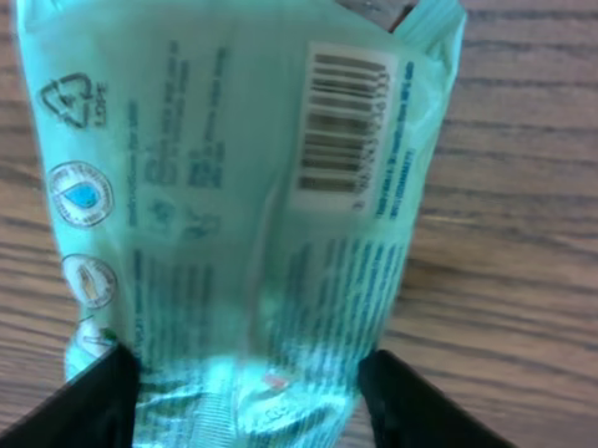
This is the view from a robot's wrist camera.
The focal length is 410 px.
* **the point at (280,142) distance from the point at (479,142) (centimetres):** 4.9
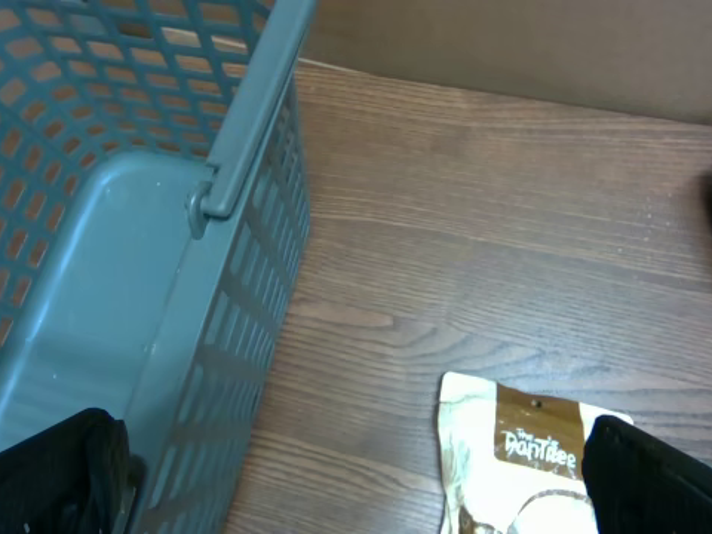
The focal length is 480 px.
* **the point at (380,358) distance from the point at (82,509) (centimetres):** 34.8
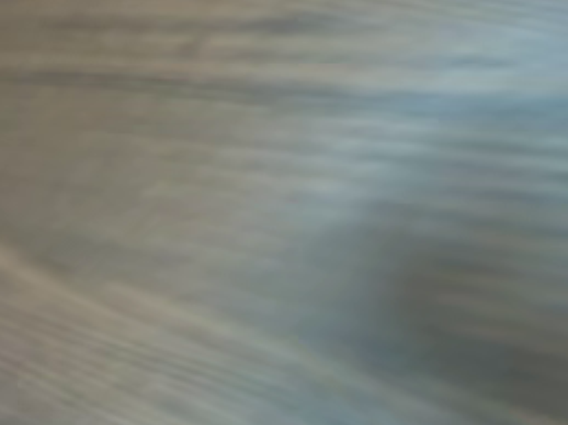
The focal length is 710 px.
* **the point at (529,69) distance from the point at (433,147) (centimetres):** 4.2
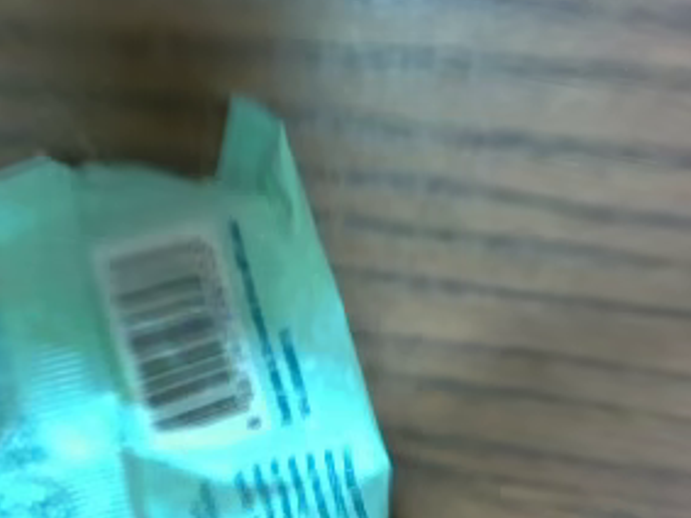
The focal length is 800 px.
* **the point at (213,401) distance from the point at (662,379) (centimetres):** 7.1
